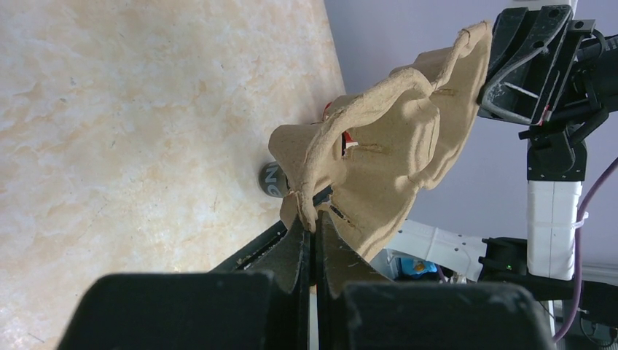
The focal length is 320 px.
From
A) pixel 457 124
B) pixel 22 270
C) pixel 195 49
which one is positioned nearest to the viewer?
pixel 457 124

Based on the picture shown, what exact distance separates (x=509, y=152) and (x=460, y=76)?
2.083ft

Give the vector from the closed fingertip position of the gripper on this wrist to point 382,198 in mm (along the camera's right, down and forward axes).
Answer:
(41, -5, 43)

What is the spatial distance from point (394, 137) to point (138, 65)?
0.402 meters

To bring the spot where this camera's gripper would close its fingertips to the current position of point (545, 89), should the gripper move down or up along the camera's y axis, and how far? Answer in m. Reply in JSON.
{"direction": "up", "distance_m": 0.096}

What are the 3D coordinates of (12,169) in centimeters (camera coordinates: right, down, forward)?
(-31.5, -0.6, 32.5)

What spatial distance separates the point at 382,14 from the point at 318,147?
0.787 metres

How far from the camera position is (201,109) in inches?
19.80

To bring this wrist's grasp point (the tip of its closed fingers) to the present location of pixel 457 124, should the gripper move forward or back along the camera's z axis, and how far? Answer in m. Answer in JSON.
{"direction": "forward", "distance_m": 0.093}

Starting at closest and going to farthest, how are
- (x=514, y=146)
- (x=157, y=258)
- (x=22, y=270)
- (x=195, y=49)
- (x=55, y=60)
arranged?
(x=22, y=270) → (x=55, y=60) → (x=157, y=258) → (x=195, y=49) → (x=514, y=146)

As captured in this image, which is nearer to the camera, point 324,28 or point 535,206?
point 535,206

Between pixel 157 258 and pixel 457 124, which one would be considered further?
pixel 157 258

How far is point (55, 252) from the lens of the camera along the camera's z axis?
0.350 meters

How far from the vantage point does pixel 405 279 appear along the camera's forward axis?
3.142 ft

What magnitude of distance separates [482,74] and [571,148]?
8.28 inches

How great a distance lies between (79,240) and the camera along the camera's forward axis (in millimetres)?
368

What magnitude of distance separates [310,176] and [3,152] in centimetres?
37.6

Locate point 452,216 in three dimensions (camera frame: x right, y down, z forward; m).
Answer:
(0.395, 0.119, 0.893)

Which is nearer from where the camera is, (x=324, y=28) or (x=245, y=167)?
(x=245, y=167)

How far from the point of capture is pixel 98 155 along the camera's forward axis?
0.387 meters

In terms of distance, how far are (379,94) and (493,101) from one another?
16.5 cm

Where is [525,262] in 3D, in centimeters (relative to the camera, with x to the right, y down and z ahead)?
(34.3, 14.1, 50.6)

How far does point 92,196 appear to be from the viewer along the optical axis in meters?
0.380

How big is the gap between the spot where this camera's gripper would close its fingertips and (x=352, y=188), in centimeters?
5.4

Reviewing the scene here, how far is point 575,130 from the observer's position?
1.167 feet

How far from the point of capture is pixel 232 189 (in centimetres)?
54.2

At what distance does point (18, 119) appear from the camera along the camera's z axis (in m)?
0.331
